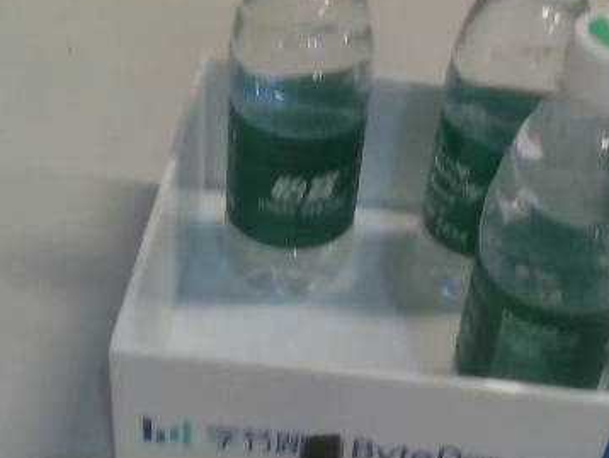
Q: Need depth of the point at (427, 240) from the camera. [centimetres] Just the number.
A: 48.9
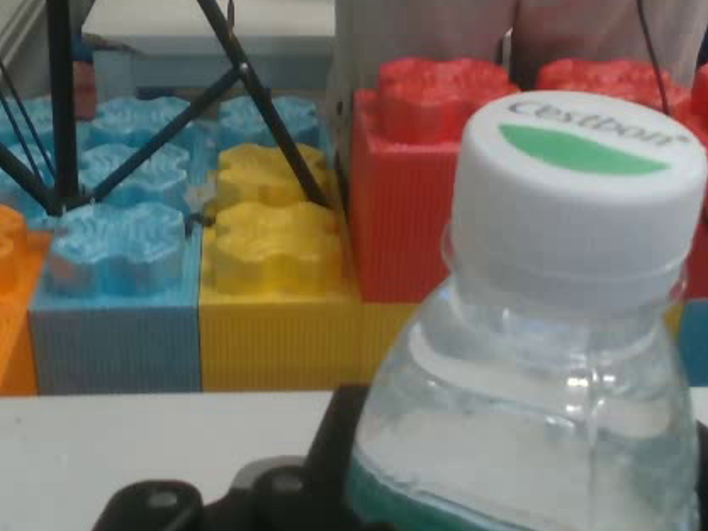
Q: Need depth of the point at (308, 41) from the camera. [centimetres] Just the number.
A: 133.8
